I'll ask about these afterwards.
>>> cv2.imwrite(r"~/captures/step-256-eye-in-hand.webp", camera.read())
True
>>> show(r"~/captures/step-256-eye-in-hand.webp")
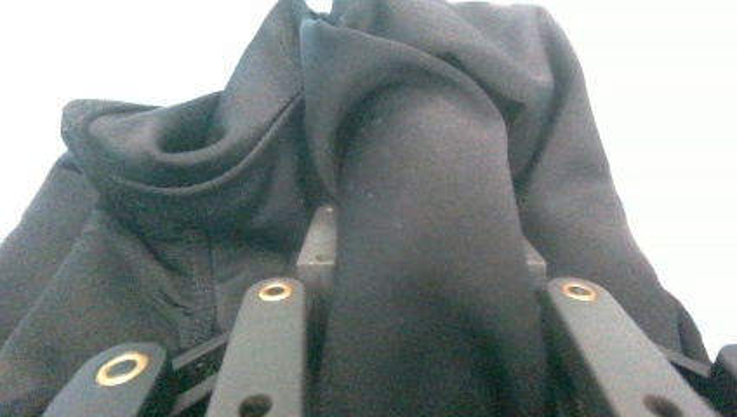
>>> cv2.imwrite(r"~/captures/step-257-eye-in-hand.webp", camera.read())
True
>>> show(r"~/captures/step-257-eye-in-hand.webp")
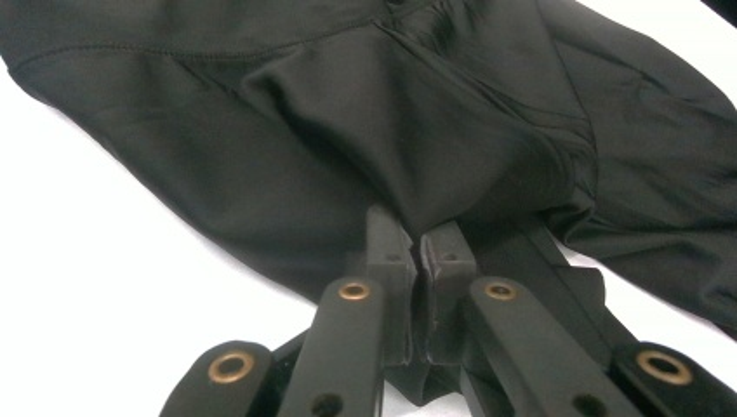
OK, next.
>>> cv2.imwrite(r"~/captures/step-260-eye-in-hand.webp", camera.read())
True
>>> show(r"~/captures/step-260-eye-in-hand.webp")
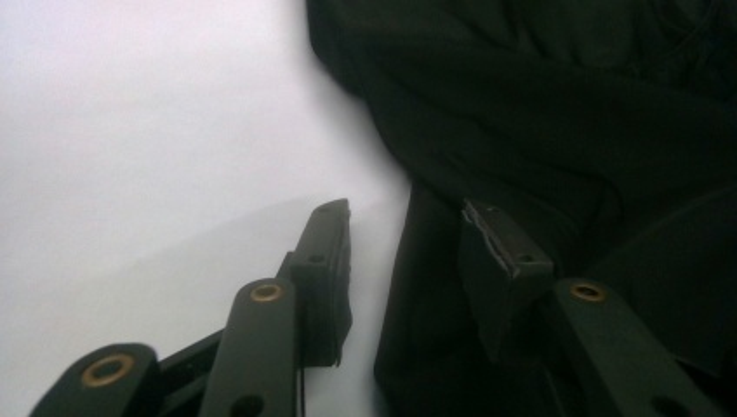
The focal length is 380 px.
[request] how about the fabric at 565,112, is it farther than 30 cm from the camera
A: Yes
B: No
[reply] B
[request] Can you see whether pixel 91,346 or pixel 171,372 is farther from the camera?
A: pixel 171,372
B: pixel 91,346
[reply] B
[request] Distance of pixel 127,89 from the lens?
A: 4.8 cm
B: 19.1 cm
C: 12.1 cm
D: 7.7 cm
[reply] C
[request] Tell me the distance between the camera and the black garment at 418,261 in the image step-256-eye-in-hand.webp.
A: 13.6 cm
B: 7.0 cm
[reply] B
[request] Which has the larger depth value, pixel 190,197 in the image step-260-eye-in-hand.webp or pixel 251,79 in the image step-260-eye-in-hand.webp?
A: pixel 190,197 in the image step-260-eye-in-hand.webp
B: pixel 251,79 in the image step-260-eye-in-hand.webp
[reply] B
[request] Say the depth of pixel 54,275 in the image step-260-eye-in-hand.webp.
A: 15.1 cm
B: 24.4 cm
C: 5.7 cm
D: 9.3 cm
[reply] D
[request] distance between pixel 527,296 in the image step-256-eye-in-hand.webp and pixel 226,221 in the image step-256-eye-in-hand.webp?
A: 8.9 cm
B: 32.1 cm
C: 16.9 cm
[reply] A
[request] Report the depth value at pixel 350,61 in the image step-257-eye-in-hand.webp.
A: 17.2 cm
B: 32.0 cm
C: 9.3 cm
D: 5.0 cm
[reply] A
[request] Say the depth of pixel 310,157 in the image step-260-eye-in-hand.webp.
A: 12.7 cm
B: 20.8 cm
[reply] A
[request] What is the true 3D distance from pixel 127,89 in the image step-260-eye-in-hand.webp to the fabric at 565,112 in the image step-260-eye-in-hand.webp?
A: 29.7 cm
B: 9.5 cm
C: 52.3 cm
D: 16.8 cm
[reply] D
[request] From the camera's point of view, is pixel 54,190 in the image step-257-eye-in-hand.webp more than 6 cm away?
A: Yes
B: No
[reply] A
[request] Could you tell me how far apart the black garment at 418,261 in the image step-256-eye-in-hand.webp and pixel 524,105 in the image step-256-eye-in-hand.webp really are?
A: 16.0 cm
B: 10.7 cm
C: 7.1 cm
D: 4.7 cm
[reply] C
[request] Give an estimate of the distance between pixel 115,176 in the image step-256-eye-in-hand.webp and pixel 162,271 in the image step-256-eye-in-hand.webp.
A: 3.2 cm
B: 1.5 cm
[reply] A
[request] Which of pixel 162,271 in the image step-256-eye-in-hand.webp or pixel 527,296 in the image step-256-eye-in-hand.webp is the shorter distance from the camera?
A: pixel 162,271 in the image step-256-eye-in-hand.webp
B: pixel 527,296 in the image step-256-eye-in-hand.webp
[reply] B
